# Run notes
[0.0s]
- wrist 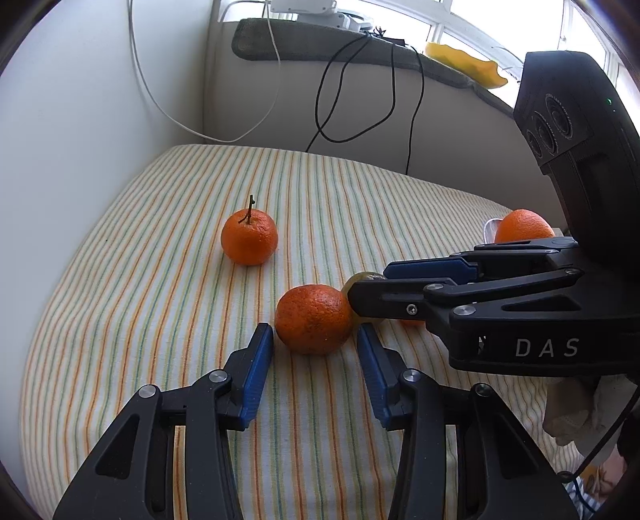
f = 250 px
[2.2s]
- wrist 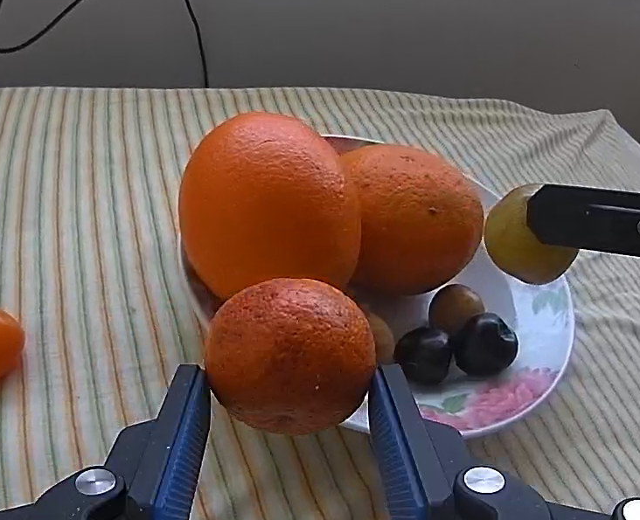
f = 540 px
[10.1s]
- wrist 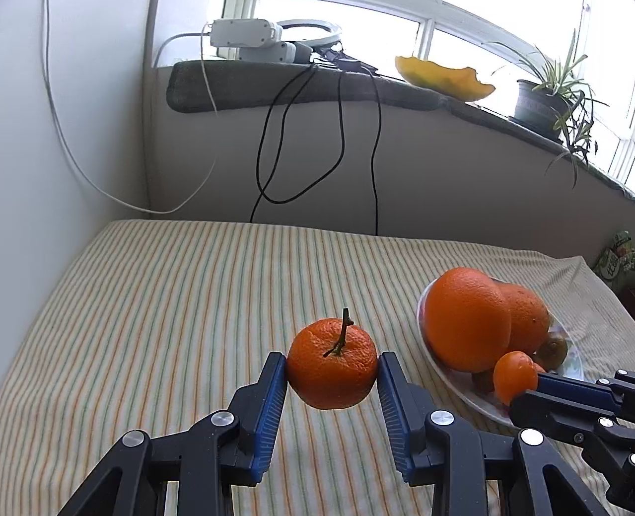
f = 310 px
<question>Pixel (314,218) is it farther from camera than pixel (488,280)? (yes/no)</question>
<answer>yes</answer>
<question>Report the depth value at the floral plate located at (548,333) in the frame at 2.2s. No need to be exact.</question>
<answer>The floral plate located at (548,333) in the frame at 2.2s sits 22 centimeters from the camera.</answer>
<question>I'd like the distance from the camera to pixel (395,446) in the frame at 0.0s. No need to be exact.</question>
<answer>From where the picture was taken, pixel (395,446) in the frame at 0.0s is about 10 centimeters away.</answer>
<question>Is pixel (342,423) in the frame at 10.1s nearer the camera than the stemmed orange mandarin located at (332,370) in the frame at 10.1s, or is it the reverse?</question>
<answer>For pixel (342,423) in the frame at 10.1s versus the stemmed orange mandarin located at (332,370) in the frame at 10.1s, closer to the camera is the stemmed orange mandarin located at (332,370) in the frame at 10.1s.</answer>
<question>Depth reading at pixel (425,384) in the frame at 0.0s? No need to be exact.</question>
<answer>Looking through the camera, pixel (425,384) in the frame at 0.0s is about 7 centimeters away.</answer>
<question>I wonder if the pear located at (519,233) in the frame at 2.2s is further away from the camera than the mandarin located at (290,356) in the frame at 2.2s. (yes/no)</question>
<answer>yes</answer>
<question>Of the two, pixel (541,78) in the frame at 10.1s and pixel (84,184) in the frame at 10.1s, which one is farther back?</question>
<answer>As for pixel (541,78) in the frame at 10.1s and pixel (84,184) in the frame at 10.1s, the farther away is pixel (541,78) in the frame at 10.1s.</answer>
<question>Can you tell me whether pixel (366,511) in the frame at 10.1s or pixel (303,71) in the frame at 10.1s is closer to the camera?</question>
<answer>Between pixel (366,511) in the frame at 10.1s and pixel (303,71) in the frame at 10.1s, the one more in the foreground is pixel (366,511) in the frame at 10.1s.</answer>
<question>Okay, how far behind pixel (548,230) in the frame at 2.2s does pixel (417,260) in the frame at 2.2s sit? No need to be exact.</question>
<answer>With pixel (548,230) in the frame at 2.2s set to zero depth, pixel (417,260) in the frame at 2.2s sits at 6 centimeters.</answer>
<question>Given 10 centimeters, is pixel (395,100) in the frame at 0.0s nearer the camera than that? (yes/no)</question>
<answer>no</answer>
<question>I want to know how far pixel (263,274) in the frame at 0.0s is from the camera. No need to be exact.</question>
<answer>The photo places pixel (263,274) in the frame at 0.0s at a depth of 16 centimeters.</answer>
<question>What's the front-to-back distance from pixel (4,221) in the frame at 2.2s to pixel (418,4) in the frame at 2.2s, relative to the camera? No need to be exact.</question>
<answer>Along the optical axis, pixel (418,4) in the frame at 2.2s is offset behind pixel (4,221) in the frame at 2.2s by 29 centimeters.</answer>
